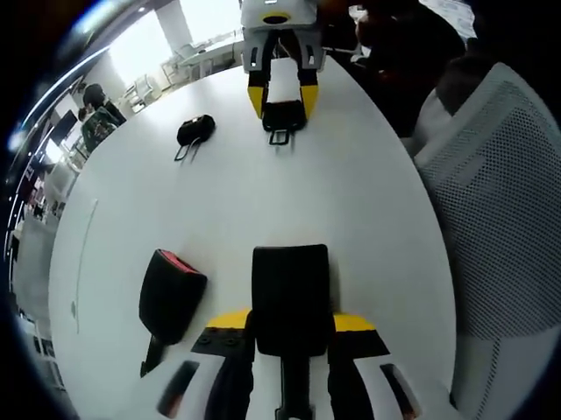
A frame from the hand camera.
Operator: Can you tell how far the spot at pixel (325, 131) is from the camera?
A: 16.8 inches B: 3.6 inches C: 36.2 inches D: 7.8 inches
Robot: D
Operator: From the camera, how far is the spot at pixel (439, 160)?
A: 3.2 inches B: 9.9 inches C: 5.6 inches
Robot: C
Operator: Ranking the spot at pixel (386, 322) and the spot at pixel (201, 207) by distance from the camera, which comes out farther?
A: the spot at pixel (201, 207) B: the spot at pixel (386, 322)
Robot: A
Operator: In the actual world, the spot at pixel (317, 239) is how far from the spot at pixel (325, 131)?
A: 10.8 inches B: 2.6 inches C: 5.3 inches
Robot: C
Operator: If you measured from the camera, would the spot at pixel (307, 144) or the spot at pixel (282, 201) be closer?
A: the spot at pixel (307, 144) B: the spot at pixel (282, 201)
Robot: B
